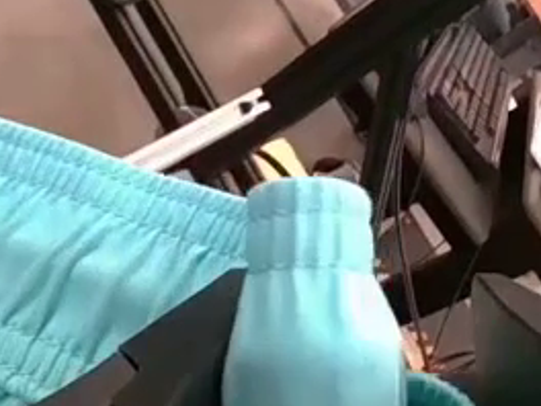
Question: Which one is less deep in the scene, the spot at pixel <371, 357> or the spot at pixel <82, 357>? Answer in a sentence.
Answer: I'd say the spot at pixel <371, 357>.

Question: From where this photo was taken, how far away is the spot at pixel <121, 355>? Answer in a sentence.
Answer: It's roughly 7.5 centimetres from the lens.

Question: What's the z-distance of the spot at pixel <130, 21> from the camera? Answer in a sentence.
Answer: It's about 59.7 centimetres away.

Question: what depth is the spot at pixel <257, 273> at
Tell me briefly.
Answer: About 8.2 centimetres.

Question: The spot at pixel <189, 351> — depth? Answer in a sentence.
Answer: Its depth is about 7.5 centimetres.

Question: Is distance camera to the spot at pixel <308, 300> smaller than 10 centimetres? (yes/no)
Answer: yes

